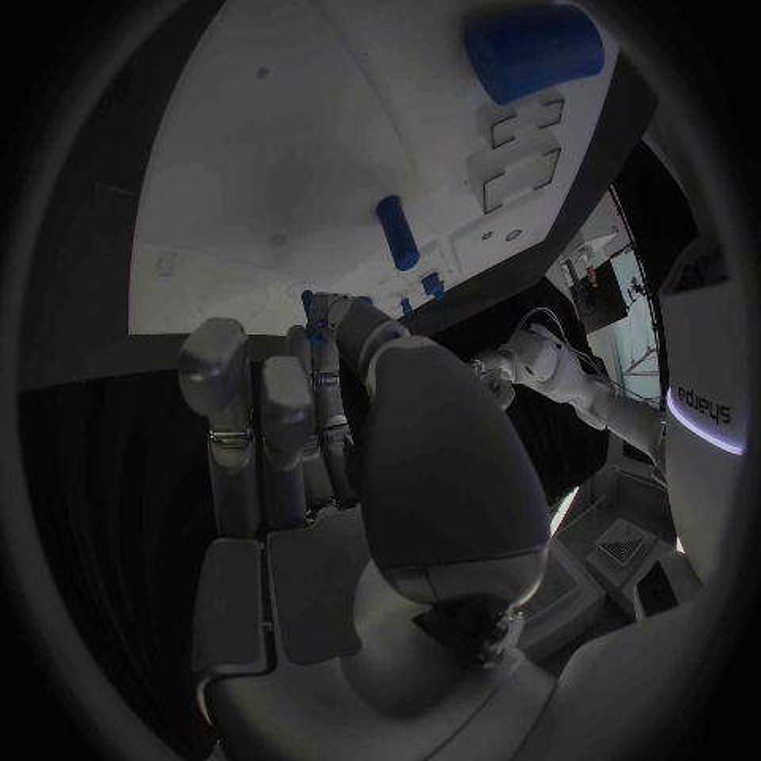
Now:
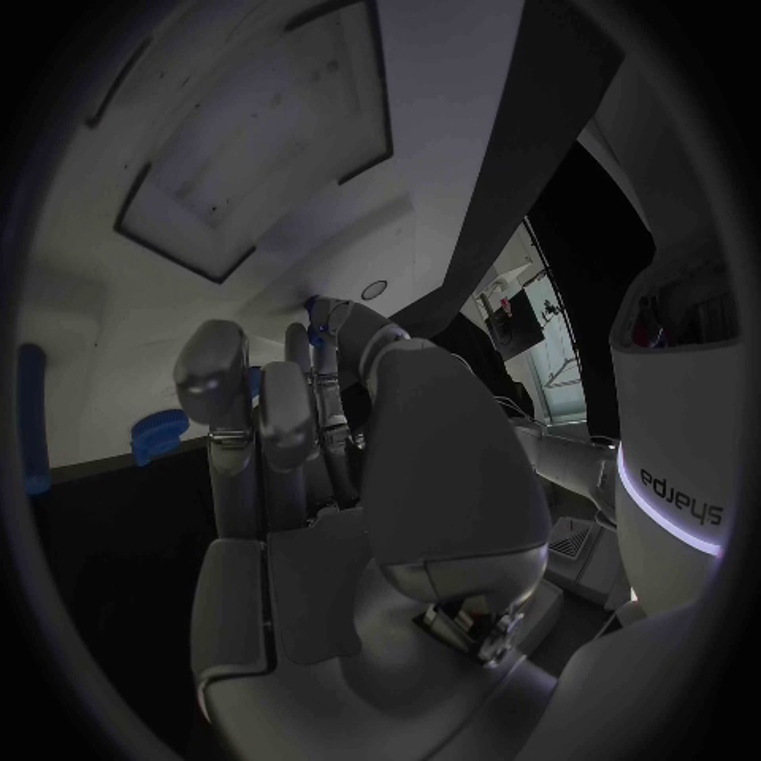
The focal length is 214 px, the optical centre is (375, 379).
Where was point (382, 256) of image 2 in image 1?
[523, 216]
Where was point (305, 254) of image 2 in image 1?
[497, 209]
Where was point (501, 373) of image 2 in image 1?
[583, 344]
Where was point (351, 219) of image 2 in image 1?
[519, 197]
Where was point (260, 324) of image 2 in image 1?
[459, 241]
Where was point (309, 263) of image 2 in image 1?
[496, 214]
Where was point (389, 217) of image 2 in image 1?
[532, 198]
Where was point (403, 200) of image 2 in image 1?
[539, 191]
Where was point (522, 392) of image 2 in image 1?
[601, 366]
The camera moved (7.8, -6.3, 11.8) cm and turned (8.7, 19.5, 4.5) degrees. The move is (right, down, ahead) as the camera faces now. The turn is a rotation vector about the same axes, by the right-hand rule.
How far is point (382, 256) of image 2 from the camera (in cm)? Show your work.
In image 1: (523, 216)
Lens distortion: too large to triangulate
Estimated depth ~ 12.4 cm
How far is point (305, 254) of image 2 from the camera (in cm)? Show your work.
In image 1: (497, 209)
Lens distortion: too large to triangulate
Estimated depth ~ 9.1 cm
